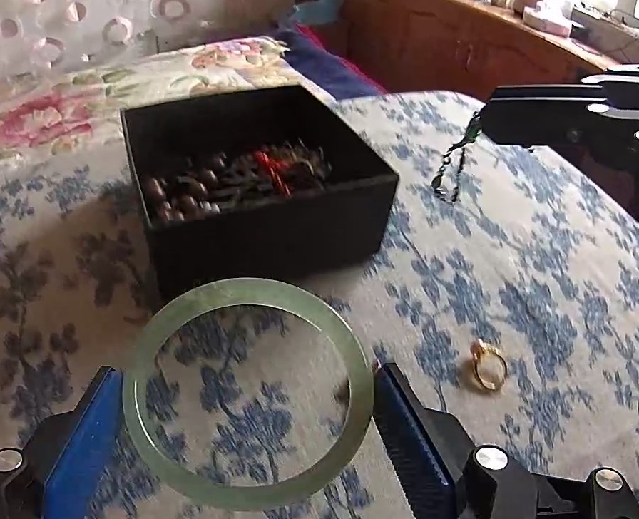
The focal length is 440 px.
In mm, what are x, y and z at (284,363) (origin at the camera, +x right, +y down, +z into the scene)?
(-16, 48, 201)

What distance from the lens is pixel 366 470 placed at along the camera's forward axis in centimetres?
16.7

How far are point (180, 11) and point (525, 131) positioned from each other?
210.3 centimetres

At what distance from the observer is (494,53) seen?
1284 millimetres

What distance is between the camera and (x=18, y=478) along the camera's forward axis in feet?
0.19

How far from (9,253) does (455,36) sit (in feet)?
5.16

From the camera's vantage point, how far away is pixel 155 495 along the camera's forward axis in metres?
0.15

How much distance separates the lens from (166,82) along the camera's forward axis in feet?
3.57

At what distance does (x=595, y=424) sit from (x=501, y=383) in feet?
0.21

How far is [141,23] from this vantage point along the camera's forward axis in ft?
5.62

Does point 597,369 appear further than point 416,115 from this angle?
No

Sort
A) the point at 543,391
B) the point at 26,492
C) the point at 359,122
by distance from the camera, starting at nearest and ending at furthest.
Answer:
the point at 26,492 → the point at 543,391 → the point at 359,122

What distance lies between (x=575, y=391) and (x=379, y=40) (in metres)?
1.80

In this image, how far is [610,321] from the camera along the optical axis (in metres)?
0.25

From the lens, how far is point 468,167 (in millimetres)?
354

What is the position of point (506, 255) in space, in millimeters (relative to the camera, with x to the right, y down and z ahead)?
(127, -3, 278)

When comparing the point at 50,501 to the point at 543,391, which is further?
the point at 543,391

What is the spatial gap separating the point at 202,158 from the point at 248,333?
14.3cm

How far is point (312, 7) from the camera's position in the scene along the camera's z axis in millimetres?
1667

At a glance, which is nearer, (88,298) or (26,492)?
(26,492)

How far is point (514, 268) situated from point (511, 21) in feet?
4.25

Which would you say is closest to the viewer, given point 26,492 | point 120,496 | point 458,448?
point 26,492

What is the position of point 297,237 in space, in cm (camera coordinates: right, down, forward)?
(-1.1, -1.1, 21.6)
